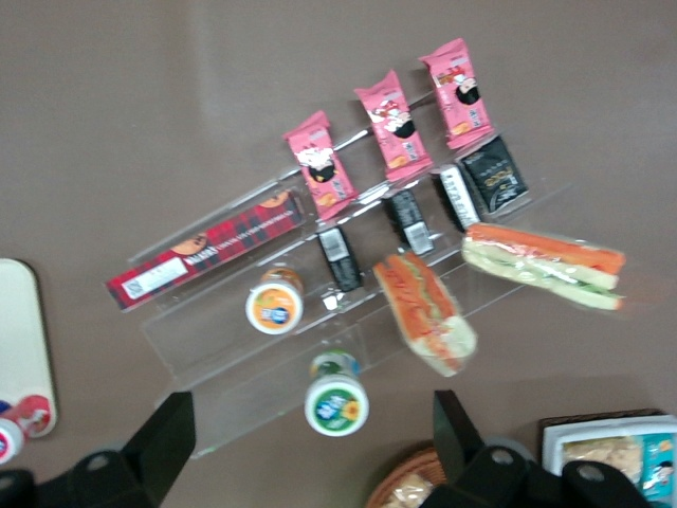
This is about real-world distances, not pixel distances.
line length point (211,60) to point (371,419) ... 56.2 cm.
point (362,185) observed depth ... 56.6 cm.
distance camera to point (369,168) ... 56.3 cm.
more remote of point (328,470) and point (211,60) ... Point (328,470).
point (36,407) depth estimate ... 58.0 cm.
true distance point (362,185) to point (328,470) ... 44.3 cm.
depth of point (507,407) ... 63.3 cm.
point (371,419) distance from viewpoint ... 62.6 cm.
